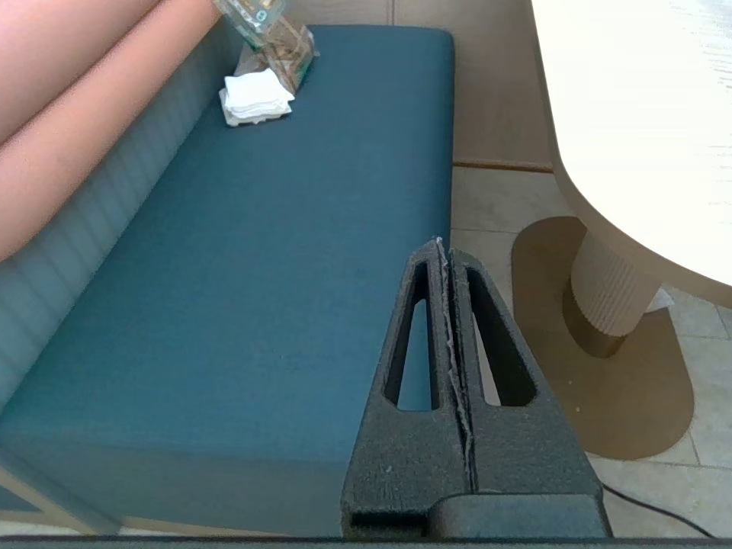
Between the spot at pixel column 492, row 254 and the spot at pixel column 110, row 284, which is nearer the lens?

The spot at pixel column 110, row 284

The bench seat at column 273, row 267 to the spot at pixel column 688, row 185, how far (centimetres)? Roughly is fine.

Approx. 55 cm

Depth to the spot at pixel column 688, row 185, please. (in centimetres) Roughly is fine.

Approx. 39 cm

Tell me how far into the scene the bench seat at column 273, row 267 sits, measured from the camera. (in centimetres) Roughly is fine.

Approx. 75 cm

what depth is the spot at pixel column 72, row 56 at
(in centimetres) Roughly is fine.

Approx. 65 cm

